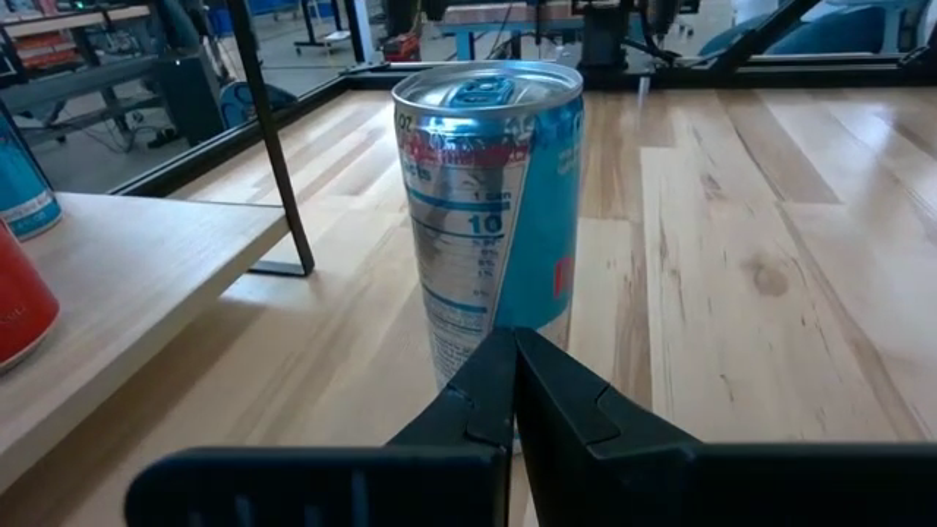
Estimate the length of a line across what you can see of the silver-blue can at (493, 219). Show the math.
True size: about 4.7 cm
Opposite edges: (413, 228), (577, 210)
Apparent size = sqrt((577 - 413)^2 + (228 - 210)^2) = 165 px
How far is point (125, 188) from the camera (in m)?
0.40
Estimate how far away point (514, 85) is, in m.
0.13
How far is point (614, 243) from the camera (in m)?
0.31
